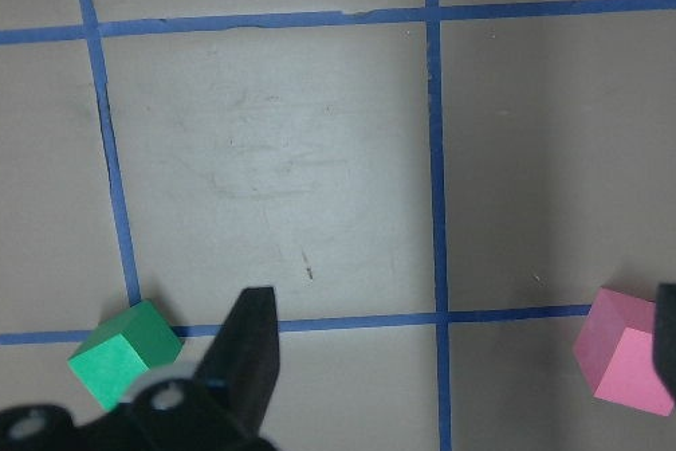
If a strip of tape covers one side edge of the picture far enough to hide the pink cube at column 624, row 365 but not the green cube at column 118, row 355, which edge is it on: right or left?
Right.
Which way should a virtual pan shift the view, right or left, so that the pink cube at column 624, row 365 drifts toward the edge?
Left.
